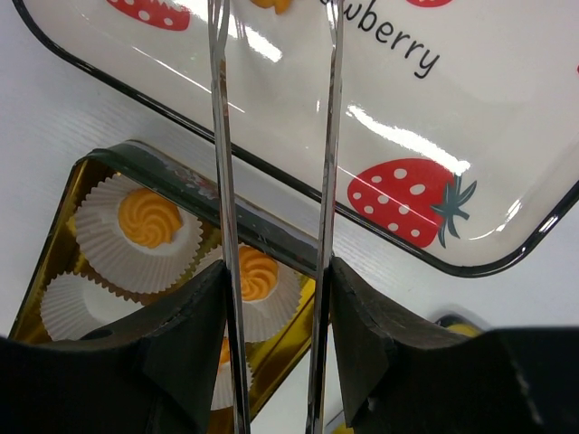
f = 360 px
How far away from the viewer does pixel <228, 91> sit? About 21.8 centimeters
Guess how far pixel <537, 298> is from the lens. About 27.1 centimeters
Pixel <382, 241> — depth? About 25.6 centimeters
